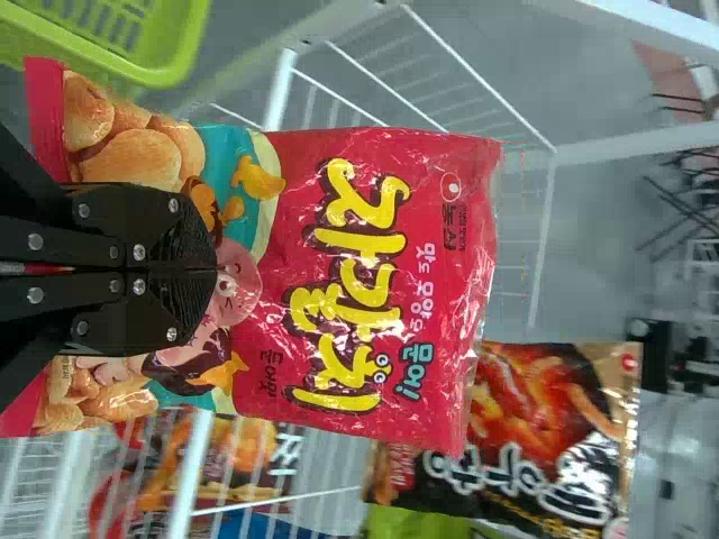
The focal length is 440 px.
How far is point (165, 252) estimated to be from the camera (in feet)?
0.466

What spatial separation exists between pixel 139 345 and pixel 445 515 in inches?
13.89

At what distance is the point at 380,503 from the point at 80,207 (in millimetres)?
361

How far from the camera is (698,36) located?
24.9 cm

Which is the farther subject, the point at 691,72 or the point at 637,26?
the point at 691,72

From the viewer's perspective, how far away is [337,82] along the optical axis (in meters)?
1.529

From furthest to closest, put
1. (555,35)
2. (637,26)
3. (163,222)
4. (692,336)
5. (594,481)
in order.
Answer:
(692,336)
(555,35)
(594,481)
(637,26)
(163,222)

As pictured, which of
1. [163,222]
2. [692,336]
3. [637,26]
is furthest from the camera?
[692,336]

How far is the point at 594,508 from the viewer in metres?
0.306

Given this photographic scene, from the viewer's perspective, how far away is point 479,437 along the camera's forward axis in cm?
34.4

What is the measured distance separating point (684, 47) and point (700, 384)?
4.594 metres

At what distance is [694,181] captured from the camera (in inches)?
166.57

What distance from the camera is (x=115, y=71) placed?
0.943ft

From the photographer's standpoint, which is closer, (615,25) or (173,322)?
(173,322)

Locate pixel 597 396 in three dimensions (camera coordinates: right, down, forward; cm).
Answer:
(17.2, 9.6, 32.5)

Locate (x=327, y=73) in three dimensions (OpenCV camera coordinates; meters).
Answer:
(-0.126, -0.659, 1.500)

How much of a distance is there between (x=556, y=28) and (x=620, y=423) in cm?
290.8

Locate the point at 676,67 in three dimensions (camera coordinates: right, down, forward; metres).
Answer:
(2.840, -1.816, 3.988)

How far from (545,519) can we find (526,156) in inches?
12.91

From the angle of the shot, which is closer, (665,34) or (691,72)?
(665,34)

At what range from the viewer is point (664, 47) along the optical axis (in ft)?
0.843

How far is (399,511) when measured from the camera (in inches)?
15.51

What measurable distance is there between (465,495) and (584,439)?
0.325 feet
